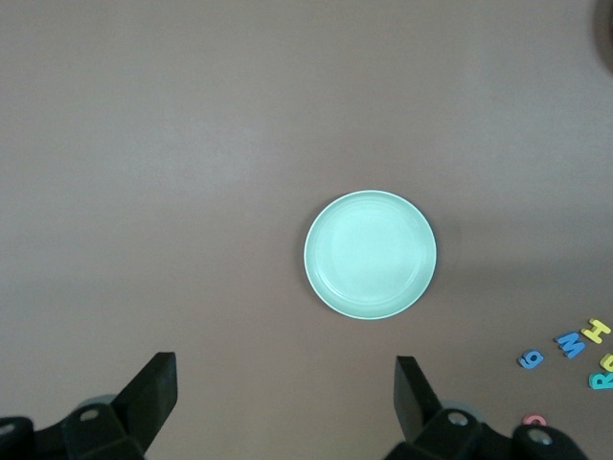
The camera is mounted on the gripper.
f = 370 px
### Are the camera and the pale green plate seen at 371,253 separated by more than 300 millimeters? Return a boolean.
True

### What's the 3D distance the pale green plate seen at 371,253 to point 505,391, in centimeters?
32.3

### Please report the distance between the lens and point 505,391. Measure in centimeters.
60.8

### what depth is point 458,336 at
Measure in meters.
0.599

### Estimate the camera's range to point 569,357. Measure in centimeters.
59.5

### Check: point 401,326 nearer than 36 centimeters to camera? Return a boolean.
False

